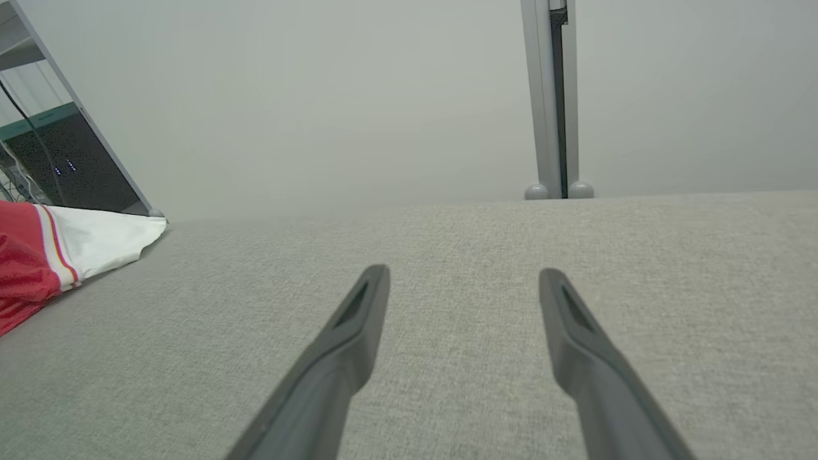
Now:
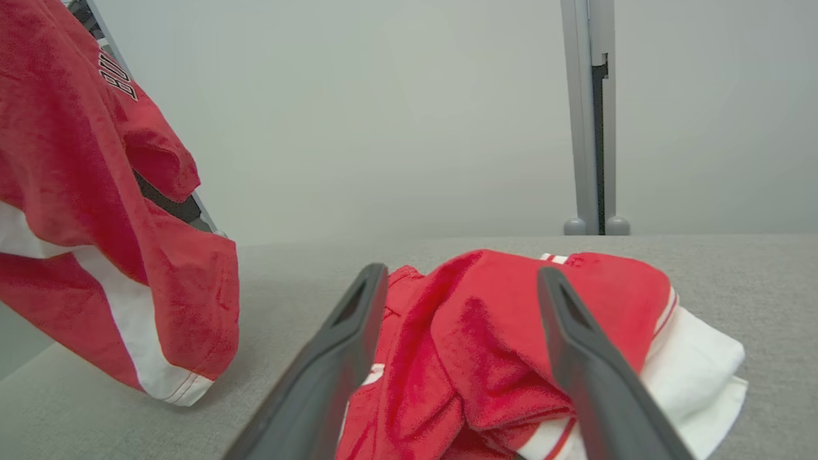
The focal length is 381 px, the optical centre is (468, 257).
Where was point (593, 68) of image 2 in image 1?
[551, 12]
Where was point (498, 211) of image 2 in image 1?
[453, 178]
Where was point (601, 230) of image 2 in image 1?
[563, 195]
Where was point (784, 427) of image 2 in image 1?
[768, 427]
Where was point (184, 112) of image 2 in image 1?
[99, 74]
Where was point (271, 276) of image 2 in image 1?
[177, 255]
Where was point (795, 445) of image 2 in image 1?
[783, 451]
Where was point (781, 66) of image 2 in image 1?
[753, 10]
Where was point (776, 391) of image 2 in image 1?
[757, 379]
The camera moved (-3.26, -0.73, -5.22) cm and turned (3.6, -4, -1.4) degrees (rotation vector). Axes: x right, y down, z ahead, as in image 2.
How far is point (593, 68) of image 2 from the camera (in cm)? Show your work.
Same point in image 1: (551, 12)
Lens distortion: small
Without the rotation = (551, 12) rotated by (-3.6, 4, 1.4) degrees = (581, 43)
Shift in y = 43 - 68 = -25 px
Pixels from centre = 43 - 257 = -214 px
Depth = (focal length · move down - pixels from centre · move ahead) / shift = (381 · (-0.73) - (-214) · (-5.22)) / (-25) = (-278.13 - 1117.08) / (-25) = -1395.21 / (-25) = 55.8 cm
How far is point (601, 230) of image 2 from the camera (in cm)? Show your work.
Same point in image 1: (563, 195)
Lens distortion: small
Without the rotation = (563, 195) rotated by (-3.6, 4, 1.4) degrees = (592, 221)
Shift in x = 592 - 601 = -9 px, too small to triangulate
Depth by eye ≈ 67.7 cm
